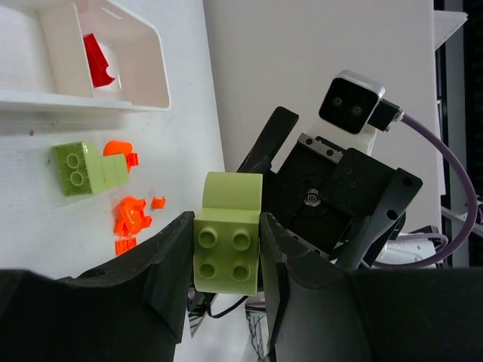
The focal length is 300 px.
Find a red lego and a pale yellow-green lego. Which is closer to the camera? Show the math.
Red lego: pixel (96, 61), depth: about 29.4 cm
Pale yellow-green lego: pixel (228, 244), depth: about 14.6 cm
Compare the depths: 14.6 < 29.4
Answer: pale yellow-green lego
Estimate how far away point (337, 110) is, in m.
0.252
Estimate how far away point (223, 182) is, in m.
0.164
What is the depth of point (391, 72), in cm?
71.8
